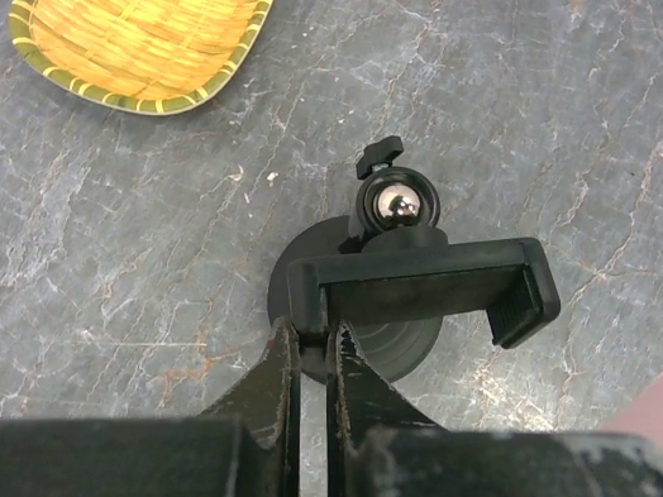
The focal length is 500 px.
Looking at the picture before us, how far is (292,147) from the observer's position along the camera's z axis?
1.160 feet

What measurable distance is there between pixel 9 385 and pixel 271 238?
192 millimetres

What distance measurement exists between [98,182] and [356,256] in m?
0.27

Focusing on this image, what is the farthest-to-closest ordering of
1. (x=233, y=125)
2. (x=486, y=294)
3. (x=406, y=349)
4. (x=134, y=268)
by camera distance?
(x=233, y=125), (x=134, y=268), (x=406, y=349), (x=486, y=294)

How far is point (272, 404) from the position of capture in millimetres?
84

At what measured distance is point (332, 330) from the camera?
134mm

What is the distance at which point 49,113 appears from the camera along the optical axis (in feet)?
1.18

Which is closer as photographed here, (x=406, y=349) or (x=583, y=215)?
(x=406, y=349)

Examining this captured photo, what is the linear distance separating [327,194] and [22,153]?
220mm

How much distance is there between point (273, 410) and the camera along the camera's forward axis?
0.267 ft

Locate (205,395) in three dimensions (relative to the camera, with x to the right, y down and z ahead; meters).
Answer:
(-0.079, 0.092, 0.307)

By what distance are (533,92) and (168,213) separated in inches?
10.84

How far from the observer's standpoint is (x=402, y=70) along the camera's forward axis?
0.37 m

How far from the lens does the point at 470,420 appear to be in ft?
1.00

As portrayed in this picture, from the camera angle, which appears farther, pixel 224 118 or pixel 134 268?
pixel 224 118

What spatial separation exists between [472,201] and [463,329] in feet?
0.29

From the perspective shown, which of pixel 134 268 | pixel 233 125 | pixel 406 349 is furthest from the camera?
pixel 233 125

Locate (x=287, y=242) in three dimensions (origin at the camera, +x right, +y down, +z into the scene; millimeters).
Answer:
(-29, -4, 335)

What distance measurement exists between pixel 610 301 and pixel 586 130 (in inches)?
4.88

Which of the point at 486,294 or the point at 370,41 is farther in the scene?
the point at 370,41

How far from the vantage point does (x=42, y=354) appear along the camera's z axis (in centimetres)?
31.2

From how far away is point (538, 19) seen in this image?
1.263 feet

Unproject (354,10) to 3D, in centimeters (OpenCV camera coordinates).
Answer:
(1.8, -18.1, 38.5)
